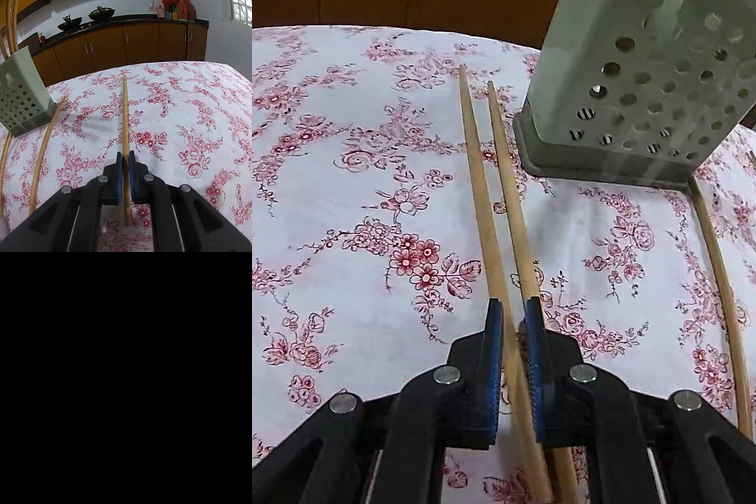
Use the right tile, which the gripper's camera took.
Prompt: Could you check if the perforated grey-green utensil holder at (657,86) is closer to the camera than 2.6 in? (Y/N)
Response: N

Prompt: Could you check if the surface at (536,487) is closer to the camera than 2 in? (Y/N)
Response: N

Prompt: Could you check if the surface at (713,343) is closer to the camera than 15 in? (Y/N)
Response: Y

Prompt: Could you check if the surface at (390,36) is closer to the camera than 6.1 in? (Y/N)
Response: N

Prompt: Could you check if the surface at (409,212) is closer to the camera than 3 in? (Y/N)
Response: N

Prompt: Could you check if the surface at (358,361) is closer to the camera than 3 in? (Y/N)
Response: N

